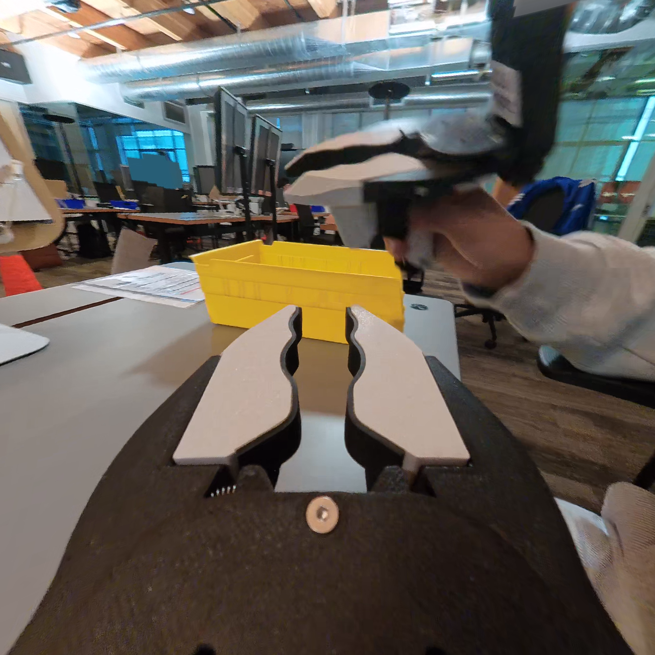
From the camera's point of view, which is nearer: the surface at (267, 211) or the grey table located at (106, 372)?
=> the grey table located at (106, 372)
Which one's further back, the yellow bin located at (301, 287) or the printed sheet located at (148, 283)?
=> the printed sheet
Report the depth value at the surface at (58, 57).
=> 490 centimetres
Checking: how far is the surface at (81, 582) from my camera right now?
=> 5 centimetres
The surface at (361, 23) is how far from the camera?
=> 357 centimetres
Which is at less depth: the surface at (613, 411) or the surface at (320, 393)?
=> the surface at (320, 393)
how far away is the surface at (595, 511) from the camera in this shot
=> 95 centimetres
